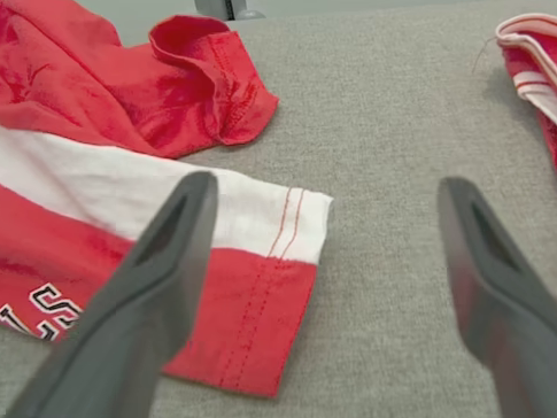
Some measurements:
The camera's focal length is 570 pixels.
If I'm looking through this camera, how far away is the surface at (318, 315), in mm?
About 202 millimeters from the camera.
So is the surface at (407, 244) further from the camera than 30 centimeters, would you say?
nope
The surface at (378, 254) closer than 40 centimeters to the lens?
yep
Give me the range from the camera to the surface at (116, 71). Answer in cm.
Around 28.2 centimeters.
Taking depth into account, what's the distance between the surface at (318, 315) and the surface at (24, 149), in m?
Around 0.138 meters, point to point.
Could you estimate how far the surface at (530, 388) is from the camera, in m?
Looks like 0.068 meters.
